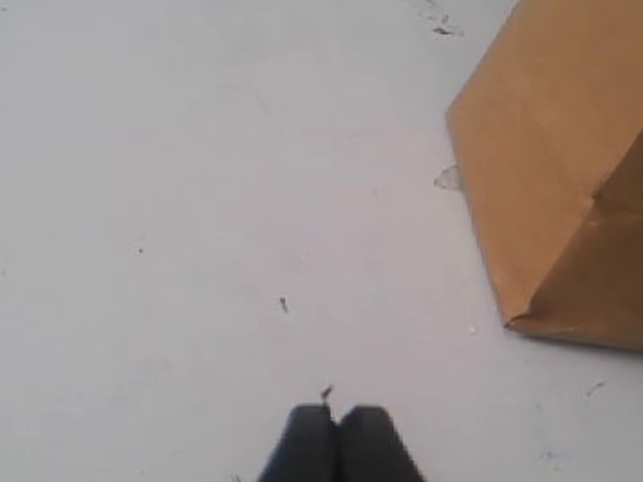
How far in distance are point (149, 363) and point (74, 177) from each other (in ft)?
0.308

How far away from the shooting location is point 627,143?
0.930 ft

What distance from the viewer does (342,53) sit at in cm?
47.2

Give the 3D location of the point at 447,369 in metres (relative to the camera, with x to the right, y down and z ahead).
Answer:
(0.046, 0.047, 0.329)

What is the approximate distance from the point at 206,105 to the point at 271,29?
0.279 ft

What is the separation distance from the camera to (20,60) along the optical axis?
39.4 centimetres

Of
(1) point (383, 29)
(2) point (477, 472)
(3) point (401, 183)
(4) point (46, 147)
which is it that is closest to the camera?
(2) point (477, 472)

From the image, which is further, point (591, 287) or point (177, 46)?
point (177, 46)

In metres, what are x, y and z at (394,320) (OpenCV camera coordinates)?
(0.028, 0.030, 0.340)

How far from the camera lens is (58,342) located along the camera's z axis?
11.46 inches

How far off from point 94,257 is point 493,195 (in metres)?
0.163

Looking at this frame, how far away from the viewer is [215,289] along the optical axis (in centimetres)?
32.7

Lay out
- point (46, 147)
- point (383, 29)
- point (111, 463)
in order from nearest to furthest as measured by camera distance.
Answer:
point (111, 463) → point (46, 147) → point (383, 29)

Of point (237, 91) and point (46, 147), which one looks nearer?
point (46, 147)

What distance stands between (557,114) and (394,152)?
0.354ft

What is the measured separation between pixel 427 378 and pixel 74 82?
0.202 meters

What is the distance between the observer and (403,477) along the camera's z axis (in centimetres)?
9.5

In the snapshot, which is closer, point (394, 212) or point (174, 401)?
point (174, 401)

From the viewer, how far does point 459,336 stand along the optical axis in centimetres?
34.3

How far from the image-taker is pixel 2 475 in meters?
0.253

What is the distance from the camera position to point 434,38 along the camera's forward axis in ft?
1.677

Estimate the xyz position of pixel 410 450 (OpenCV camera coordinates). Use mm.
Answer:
(30, 70, 297)

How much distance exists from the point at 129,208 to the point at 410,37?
229 millimetres
